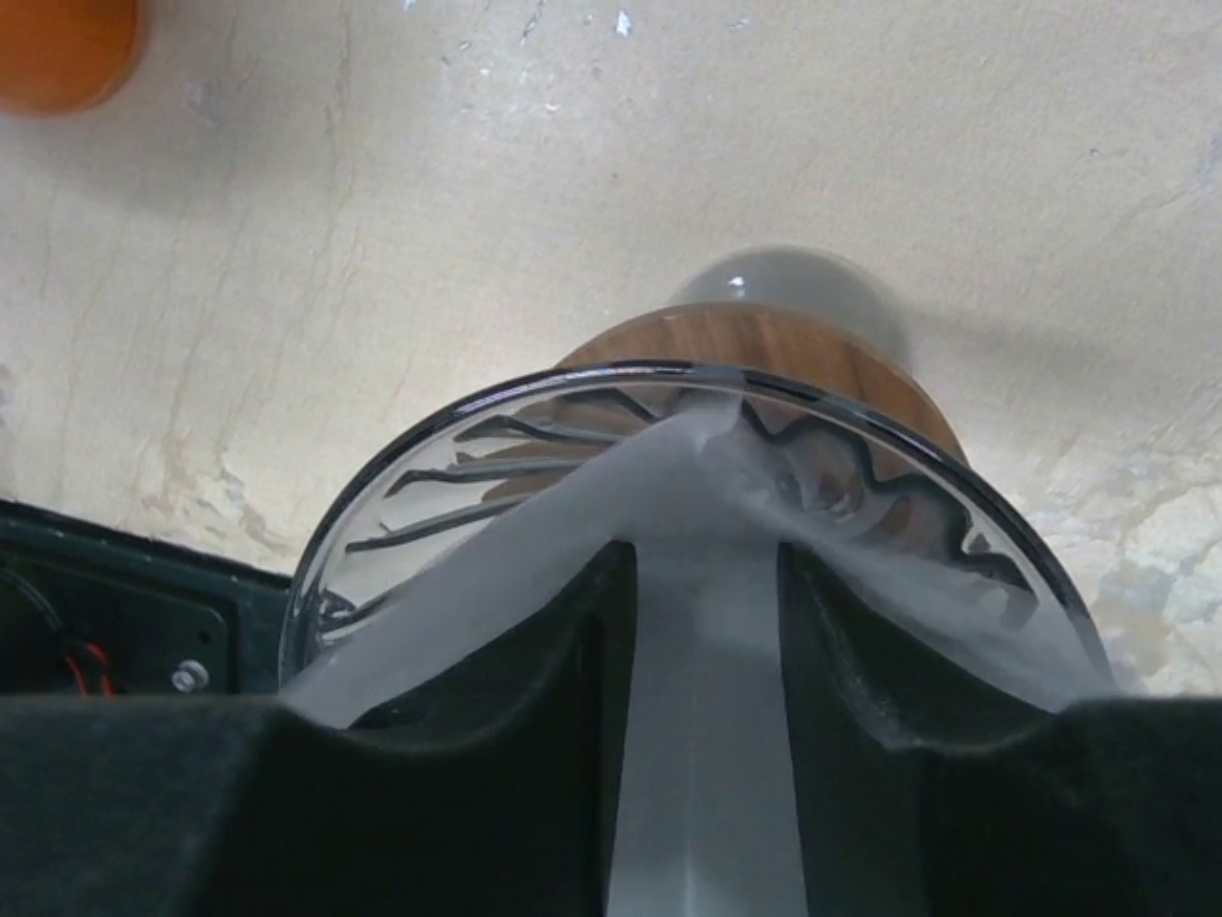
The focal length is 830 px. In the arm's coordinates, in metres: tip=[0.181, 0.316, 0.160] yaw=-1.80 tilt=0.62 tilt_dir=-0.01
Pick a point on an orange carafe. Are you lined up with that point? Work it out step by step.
Orange carafe: pixel (16, 56)
Spot straight below the gripper: (705, 556)
Gap right in the picture ~ -0.233 m
Gap up in the picture ~ 0.108 m
Picture right, in the arm's axes = (cos(yaw), sin(yaw)) = (cos(-1.80), sin(-1.80)) = (-0.227, -0.974)
Picture up, in the arm's axes = (-sin(yaw), cos(yaw)) = (0.974, -0.227)
Move = gap right * picture right + gap up * picture up = -0.233 * (-0.227, -0.974) + 0.108 * (0.974, -0.227) = (0.158, 0.202) m
Goal = tip + move = (0.181, 0.316) + (0.158, 0.202) = (0.339, 0.518) m
Length of the move = sqrt(0.158**2 + 0.202**2) = 0.256 m
Lined up (within 0.02 m)? 0.256 >= 0.02, so no
